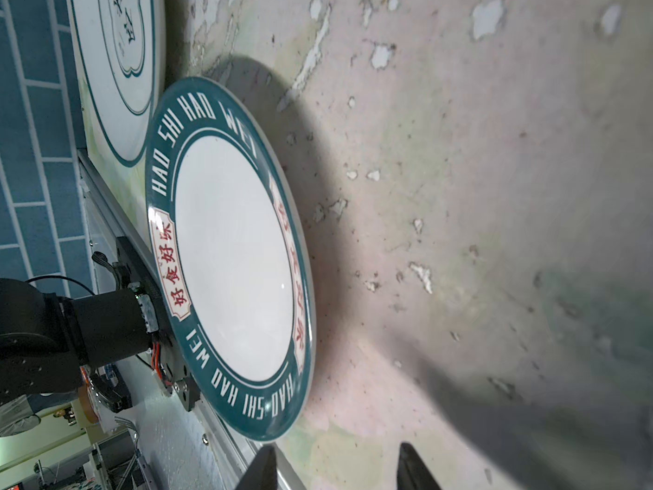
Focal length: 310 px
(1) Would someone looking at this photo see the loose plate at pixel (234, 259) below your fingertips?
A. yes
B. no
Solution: B
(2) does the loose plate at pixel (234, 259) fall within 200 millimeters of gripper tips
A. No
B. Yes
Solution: B
